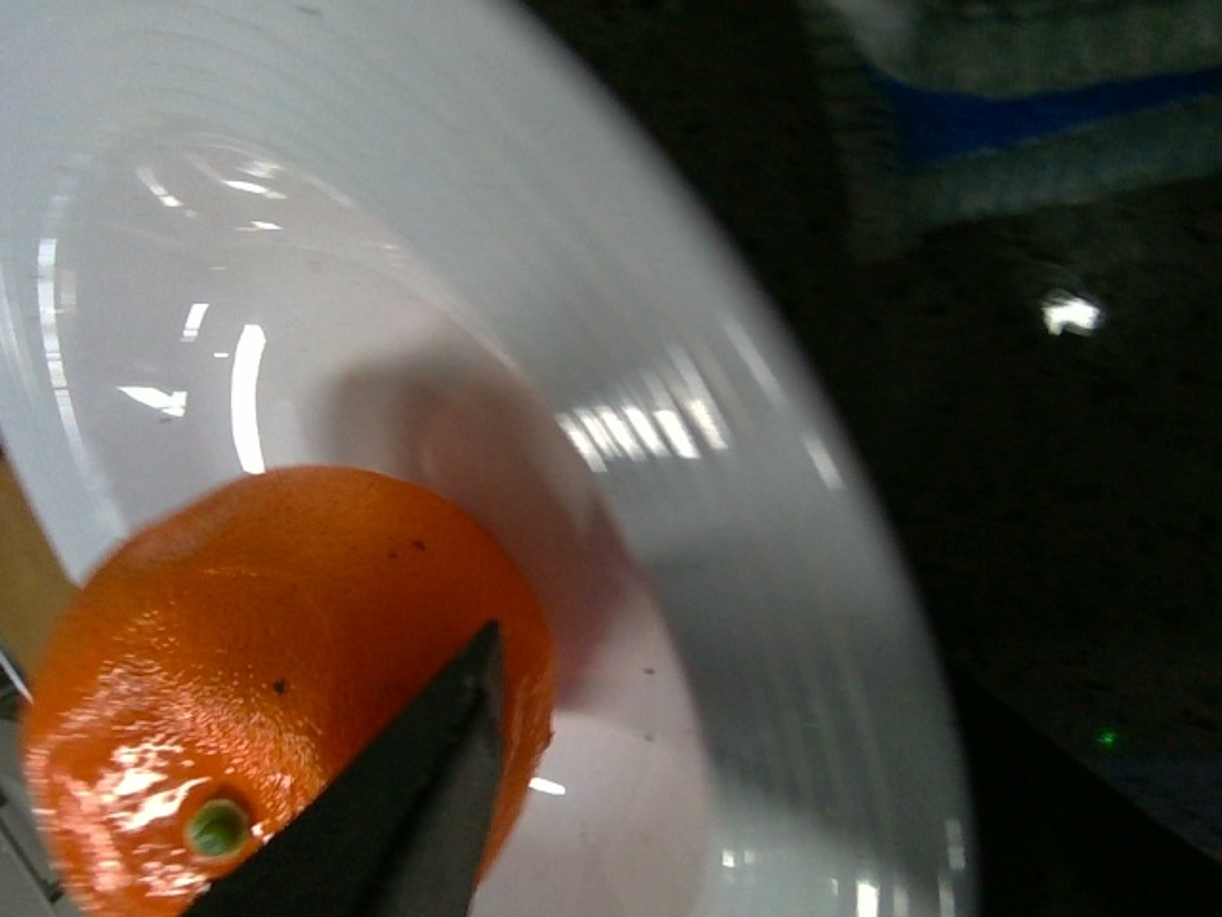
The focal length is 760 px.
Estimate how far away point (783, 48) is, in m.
0.08
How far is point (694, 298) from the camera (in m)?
0.06
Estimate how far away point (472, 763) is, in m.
0.08
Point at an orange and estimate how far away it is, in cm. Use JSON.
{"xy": [252, 639], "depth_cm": 9.9}
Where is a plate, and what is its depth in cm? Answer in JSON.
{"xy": [405, 310], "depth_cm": 11.9}
